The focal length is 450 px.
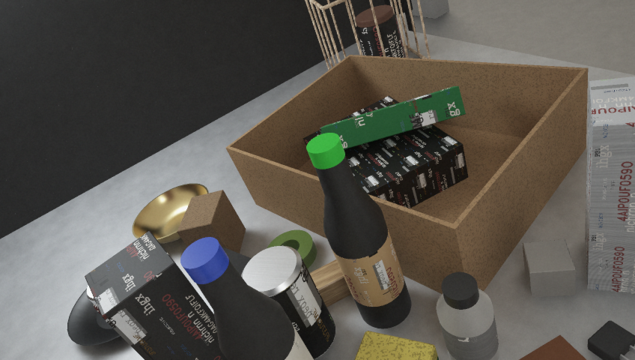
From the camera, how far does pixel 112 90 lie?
961 mm

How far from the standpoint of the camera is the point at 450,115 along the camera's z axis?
60.9 centimetres

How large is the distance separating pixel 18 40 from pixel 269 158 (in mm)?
551

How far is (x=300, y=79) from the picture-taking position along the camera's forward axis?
1.12 metres

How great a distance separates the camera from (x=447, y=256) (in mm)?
446

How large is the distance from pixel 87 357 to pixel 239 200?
322 millimetres

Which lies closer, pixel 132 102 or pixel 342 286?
pixel 342 286

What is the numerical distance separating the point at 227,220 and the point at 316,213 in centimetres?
14.1

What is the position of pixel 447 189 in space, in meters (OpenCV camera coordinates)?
(0.183, 0.013, 0.628)

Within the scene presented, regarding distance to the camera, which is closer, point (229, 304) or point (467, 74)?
point (229, 304)

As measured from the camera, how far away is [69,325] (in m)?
0.64

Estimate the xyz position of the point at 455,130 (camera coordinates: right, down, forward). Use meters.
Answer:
(0.226, -0.080, 0.730)

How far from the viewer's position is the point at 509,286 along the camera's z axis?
481 mm

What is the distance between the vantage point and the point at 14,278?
825 millimetres

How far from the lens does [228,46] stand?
3.414 feet

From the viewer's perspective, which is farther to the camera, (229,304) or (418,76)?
(418,76)

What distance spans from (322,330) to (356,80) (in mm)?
509
